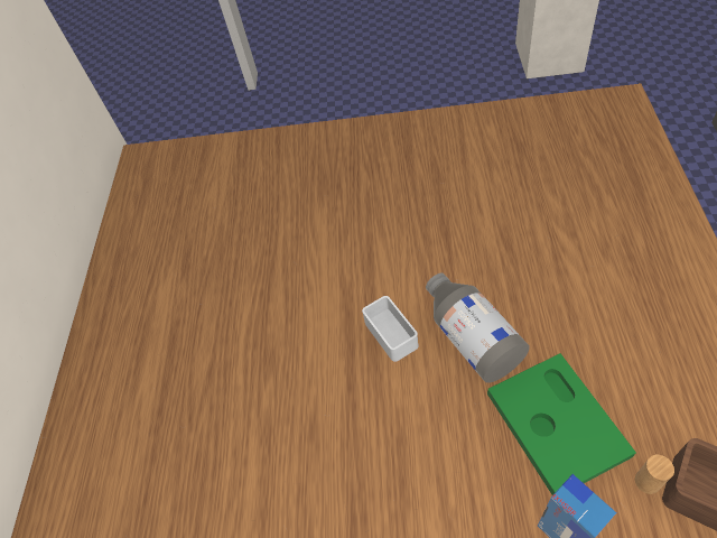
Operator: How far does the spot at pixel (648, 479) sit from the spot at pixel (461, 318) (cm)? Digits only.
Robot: 25
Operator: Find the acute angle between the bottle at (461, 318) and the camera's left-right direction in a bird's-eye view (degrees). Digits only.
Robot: 59
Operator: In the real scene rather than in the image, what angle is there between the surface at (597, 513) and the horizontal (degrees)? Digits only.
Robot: 0
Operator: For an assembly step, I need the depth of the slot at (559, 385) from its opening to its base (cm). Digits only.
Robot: 1
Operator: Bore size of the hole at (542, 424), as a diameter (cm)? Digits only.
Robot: 3
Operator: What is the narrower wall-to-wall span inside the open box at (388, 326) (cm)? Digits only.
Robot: 3
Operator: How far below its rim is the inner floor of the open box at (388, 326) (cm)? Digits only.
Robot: 3
